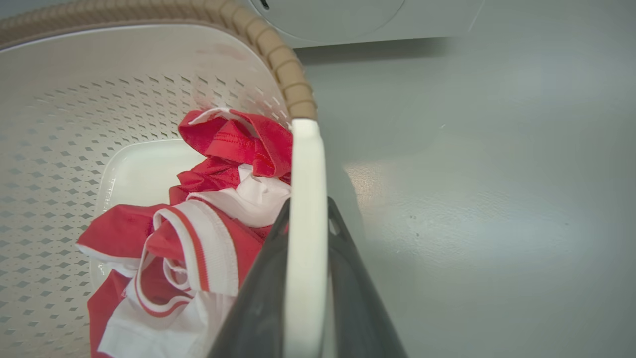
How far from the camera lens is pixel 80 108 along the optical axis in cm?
17.7

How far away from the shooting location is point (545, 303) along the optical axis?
0.173 m

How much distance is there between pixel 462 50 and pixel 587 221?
17.0cm

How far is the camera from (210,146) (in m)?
0.165

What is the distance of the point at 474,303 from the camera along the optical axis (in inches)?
7.17

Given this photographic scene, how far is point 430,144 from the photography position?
0.678ft

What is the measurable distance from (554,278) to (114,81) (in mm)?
341

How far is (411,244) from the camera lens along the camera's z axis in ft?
0.649

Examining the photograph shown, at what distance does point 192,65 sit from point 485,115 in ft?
0.726

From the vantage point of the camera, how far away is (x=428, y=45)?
0.219m

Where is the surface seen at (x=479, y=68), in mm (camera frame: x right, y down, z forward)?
(140, -111, 206)

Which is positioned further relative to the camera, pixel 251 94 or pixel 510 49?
pixel 510 49

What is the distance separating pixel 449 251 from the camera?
19.2 cm

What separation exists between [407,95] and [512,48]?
9.5 centimetres

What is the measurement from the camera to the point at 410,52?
221mm

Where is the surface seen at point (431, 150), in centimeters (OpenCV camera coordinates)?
(9.6, -4.0, 20.6)

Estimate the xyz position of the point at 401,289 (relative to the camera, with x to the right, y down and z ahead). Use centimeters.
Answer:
(6.6, 7.3, 19.3)

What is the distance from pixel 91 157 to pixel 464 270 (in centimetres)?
32.8

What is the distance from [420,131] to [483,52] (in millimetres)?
88
